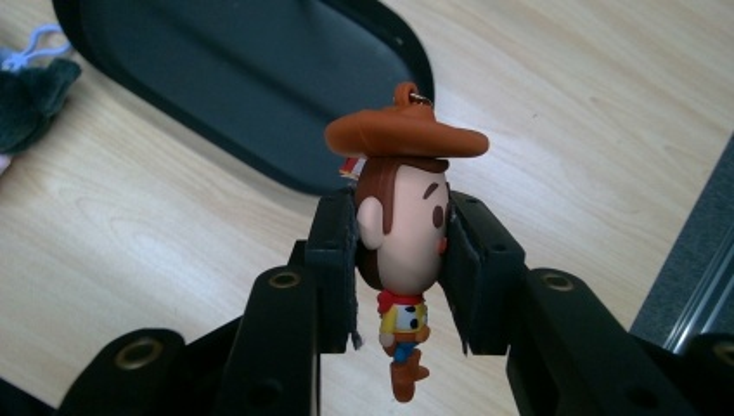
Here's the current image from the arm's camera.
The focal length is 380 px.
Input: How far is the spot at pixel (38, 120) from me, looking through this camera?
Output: 26.8 cm
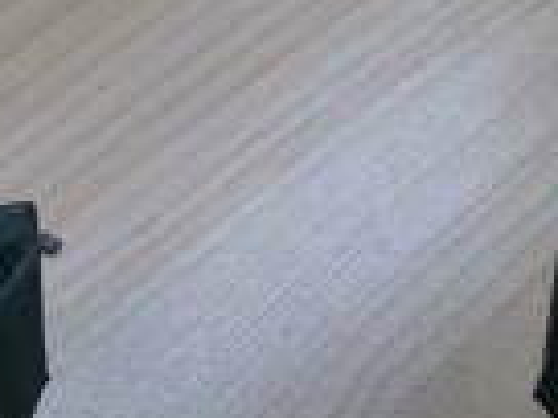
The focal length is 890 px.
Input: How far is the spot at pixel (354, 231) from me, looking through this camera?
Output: 15.5 cm
